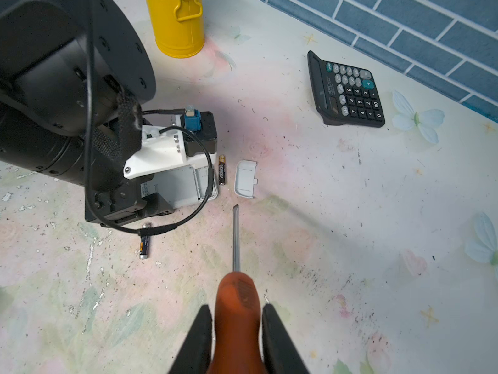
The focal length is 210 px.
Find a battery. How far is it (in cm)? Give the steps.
Location: (223, 171)
Edge pixels: (222, 154), (222, 185)
Apparent size = 185 - 154 = 31 px
True size ~ 4.6 cm
Depth = focal length * true size / apparent size = 210 * 4.6 / 31 = 31.2 cm
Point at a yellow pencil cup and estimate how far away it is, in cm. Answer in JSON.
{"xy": [175, 12], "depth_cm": 32.0}
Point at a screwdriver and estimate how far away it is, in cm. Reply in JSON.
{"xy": [238, 302], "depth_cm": 8.7}
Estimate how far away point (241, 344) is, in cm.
7.3
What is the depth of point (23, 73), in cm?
10.7
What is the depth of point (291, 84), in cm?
40.0
